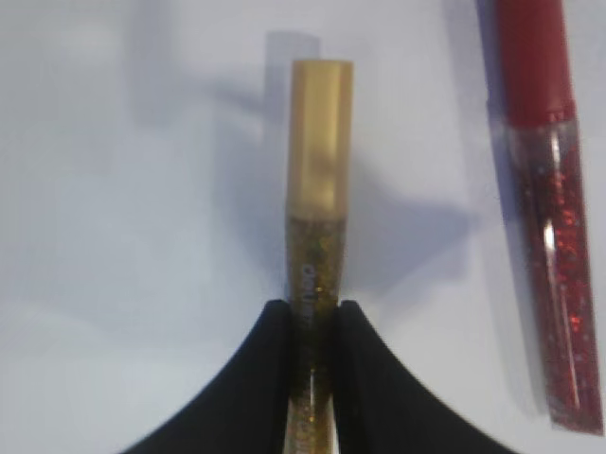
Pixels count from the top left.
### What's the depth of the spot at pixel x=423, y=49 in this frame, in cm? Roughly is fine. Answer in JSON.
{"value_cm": 11}

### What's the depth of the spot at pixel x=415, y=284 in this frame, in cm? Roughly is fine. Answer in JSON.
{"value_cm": 13}

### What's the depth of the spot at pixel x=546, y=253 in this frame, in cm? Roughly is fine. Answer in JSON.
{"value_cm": 12}

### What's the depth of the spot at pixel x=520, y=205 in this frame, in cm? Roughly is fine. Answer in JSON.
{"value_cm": 12}

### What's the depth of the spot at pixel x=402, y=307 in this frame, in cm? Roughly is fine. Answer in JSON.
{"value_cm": 14}

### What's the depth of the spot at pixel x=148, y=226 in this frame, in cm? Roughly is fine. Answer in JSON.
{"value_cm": 13}

